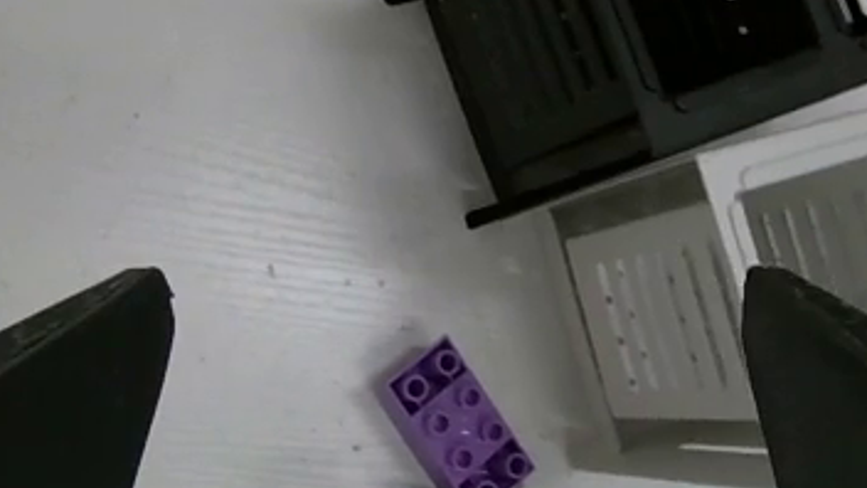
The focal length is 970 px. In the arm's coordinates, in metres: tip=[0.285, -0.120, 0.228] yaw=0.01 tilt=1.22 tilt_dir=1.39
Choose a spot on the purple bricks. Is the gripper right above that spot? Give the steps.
Purple bricks: pixel (454, 425)
Spot straight below the gripper: (186, 389)
Error right in the image ≈ 0.096 m
Error up in the image ≈ -0.011 m
Image right, in the arm's axes = (cos(yaw), sin(yaw)) = (cos(0.01), sin(0.01)) = (1.000, 0.010)
Image up, in the arm's axes = (-sin(yaw), cos(yaw)) = (-0.010, 1.000)
Move = error right × image right + error up × image up = 0.096 × (1.000, 0.010) + (-0.011) × (-0.010, 1.000) = (0.096, -0.010) m
New position = tip + move = (0.285, -0.120) + (0.096, -0.010) = (0.381, -0.130) m
Distance to move = √(0.096² + (-0.010)²) = 0.097 m
Lined up (within 0.02 m)? 0.097 ≥ 0.02, so no
